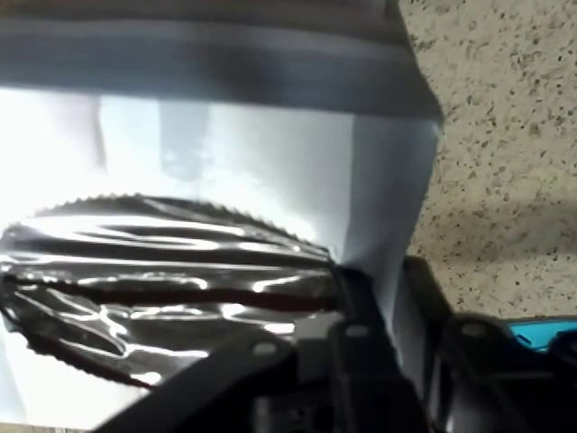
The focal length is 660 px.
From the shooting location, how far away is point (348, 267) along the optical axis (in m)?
0.16

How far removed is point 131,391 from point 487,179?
30.1cm

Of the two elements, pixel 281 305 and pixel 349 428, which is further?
pixel 281 305

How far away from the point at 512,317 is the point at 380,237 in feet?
1.08

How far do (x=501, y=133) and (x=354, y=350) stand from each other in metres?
0.32

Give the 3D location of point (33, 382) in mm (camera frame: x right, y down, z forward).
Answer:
(-73, 47, 184)

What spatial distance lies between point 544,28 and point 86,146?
0.32 metres

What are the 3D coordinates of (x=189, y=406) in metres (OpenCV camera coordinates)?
(-0.016, 0.030, 0.103)

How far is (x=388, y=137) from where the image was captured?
0.15 metres

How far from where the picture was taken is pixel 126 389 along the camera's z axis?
185mm

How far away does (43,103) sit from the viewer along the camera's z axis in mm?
149

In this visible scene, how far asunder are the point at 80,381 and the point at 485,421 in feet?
0.38

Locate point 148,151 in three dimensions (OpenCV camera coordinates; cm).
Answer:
(-3.3, -1.5, 15.3)

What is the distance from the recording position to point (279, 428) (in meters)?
0.12

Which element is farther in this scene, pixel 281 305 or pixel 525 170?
pixel 525 170

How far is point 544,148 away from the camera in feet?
1.36

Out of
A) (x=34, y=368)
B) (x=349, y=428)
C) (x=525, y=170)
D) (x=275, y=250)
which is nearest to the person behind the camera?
(x=349, y=428)

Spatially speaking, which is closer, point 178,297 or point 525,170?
point 178,297

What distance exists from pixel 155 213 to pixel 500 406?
0.297 feet

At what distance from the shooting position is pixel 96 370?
0.18 m

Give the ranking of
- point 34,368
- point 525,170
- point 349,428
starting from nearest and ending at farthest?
point 349,428
point 34,368
point 525,170

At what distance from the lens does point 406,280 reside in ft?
0.54

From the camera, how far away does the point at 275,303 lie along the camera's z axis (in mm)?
165
